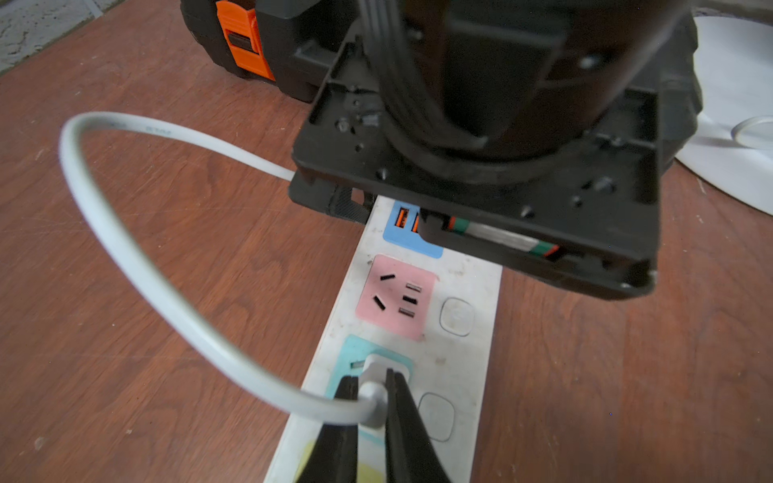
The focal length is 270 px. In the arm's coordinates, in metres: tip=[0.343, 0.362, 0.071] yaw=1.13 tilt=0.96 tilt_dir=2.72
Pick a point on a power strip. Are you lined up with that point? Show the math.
Power strip: pixel (441, 354)
Where the gripper would land if lowered straight down: (378, 393)
Error right in the image ≈ 0.029 m
Error up in the image ≈ 0.016 m
Image right, in the arm's axes = (cos(yaw), sin(yaw)) = (cos(1.13), sin(1.13)) = (0.427, 0.904)
Image up, in the arm's axes = (-sin(yaw), cos(yaw)) = (-0.904, 0.427)
Move = error right · image right + error up · image up = 0.029 · (0.427, 0.904) + 0.016 · (-0.904, 0.427) = (-0.002, 0.033) m
Target = tip + move = (0.343, 0.362) + (-0.002, 0.033) = (0.341, 0.395) m
Length of the move = √((-0.002)² + 0.033²) = 0.033 m
Lined up (within 0.02 m)? 0.033 ≥ 0.02, so no
